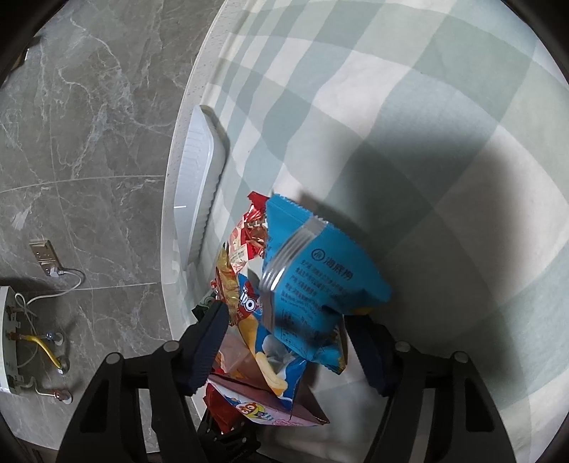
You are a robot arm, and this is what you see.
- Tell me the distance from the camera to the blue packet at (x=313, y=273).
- 8.4 cm
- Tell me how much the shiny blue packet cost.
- The photo doesn't show what the blue packet cost, so I can't tell.
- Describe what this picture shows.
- A black gripper is over a pile of colourful shiny packets on a grey-and-white checked cloth, with a white object nearby and a grey marbled floor beyond.
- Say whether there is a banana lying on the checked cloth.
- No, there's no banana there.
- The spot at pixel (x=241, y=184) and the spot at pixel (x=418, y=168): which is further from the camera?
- the spot at pixel (x=241, y=184)
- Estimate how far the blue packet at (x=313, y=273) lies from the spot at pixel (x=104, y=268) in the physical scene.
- 73.6 cm
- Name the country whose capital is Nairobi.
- Nairobi is the capital of Kenya.
